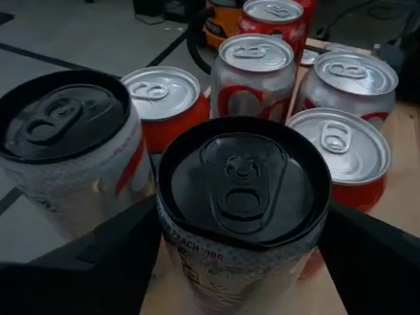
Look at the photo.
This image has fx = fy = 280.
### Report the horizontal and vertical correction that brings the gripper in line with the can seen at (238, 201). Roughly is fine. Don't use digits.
three millimetres to the left; fifteen millimetres up

